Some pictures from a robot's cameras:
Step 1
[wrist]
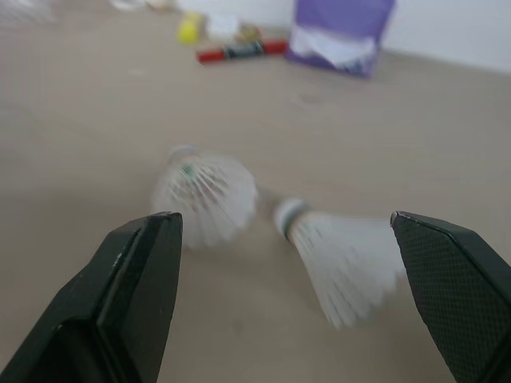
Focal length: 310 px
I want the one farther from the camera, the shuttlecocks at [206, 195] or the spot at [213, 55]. the spot at [213, 55]
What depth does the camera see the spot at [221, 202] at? 8.3 inches
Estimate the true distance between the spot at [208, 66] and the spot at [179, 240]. 15.4 inches
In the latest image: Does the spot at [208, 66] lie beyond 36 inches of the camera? no
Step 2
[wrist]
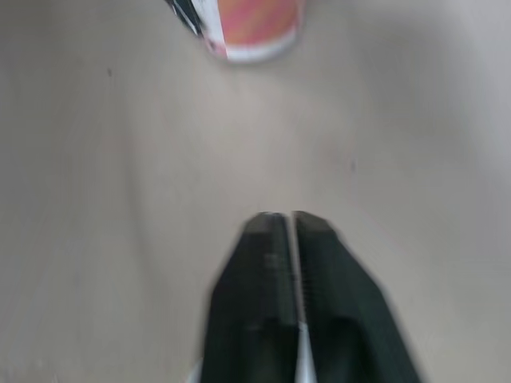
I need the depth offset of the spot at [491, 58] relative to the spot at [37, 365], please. 2.0 inches
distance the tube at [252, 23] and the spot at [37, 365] 7.2 inches
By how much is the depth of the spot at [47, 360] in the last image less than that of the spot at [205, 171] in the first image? 3.4 inches
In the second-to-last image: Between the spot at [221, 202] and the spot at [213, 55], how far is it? 12.2 inches
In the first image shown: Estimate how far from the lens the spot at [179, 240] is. 3.9 inches
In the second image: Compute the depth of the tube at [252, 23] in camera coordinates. 6.0 inches
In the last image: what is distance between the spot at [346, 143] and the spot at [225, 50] 3.2 inches
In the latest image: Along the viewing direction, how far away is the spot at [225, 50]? 6.5 inches
